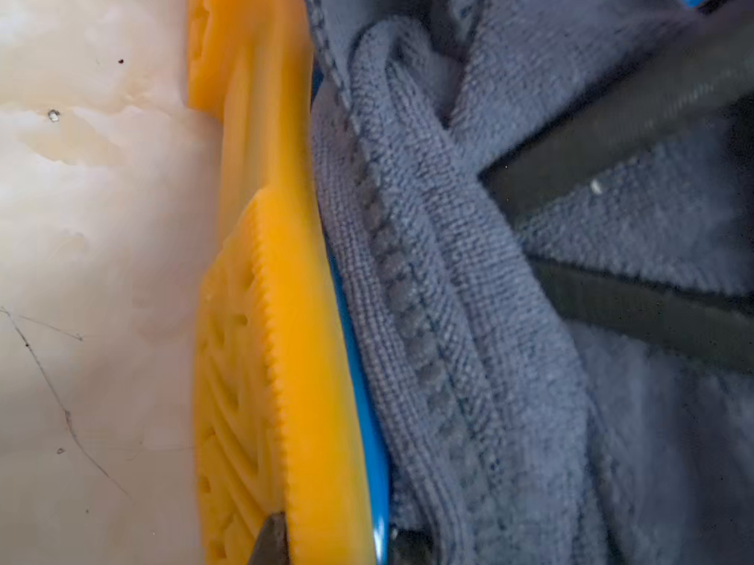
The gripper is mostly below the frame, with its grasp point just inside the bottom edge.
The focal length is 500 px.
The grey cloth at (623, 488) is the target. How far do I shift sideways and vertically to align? Just 5.5 cm right and 1.1 cm up.
